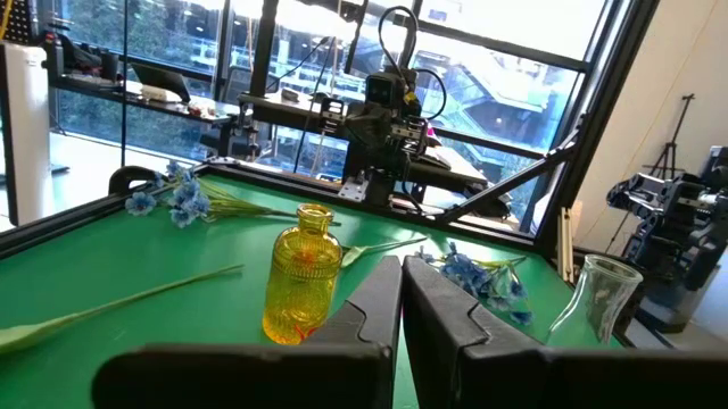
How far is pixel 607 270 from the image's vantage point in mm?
352

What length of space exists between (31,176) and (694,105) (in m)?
4.692

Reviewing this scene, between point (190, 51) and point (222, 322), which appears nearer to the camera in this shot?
point (222, 322)

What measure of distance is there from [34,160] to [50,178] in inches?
6.50

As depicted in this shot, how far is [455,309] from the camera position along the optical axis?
0.071 m

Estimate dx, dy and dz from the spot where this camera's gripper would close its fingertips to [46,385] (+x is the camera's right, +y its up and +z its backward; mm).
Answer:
(-247, -112, -160)

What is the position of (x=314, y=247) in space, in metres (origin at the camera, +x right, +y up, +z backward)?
(-0.048, -0.035, -0.336)

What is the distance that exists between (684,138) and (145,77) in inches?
164.32

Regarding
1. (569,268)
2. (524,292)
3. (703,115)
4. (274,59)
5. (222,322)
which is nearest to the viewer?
(222,322)

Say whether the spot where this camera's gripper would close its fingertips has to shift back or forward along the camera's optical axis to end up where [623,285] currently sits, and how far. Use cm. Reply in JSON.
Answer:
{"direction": "forward", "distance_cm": 22.9}

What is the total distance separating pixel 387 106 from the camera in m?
0.591

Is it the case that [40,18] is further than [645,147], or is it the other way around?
[645,147]

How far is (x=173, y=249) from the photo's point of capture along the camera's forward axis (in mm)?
487

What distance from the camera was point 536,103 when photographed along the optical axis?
11.190ft

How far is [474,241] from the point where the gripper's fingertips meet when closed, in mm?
710

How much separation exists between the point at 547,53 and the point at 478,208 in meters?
3.129

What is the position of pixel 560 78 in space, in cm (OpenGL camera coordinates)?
(175.4, 117.9, -332.9)

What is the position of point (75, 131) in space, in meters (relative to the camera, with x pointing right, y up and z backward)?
(-2.673, 0.707, -3.340)

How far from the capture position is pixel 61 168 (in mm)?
2941

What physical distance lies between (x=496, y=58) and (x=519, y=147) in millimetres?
849

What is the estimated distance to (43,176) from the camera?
198.3 cm

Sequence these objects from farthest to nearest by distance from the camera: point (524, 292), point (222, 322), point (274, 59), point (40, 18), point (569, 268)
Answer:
point (40, 18)
point (274, 59)
point (569, 268)
point (524, 292)
point (222, 322)

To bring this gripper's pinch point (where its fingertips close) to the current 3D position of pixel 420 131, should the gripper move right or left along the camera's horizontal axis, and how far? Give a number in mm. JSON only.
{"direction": "right", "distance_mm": 73}

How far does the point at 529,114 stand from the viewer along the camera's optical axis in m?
3.443

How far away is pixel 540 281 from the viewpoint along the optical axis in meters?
0.671

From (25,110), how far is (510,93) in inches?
136.00
